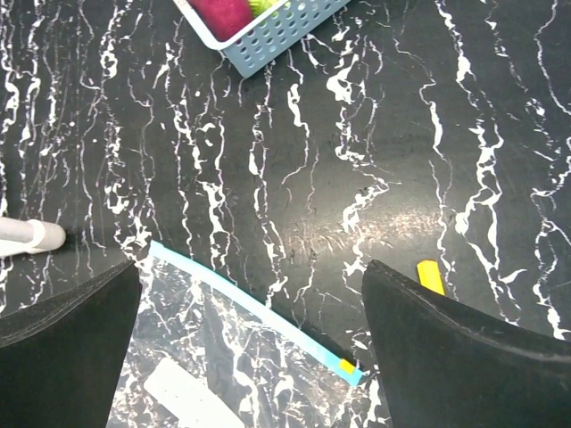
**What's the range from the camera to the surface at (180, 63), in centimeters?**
49 centimeters.

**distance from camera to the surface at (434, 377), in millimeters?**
92 millimeters.

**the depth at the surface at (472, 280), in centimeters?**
38 centimeters.

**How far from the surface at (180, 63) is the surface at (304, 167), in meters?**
0.22 meters.

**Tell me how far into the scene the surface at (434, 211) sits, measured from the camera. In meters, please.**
0.40 meters.

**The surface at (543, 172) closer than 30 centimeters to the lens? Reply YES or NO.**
NO.

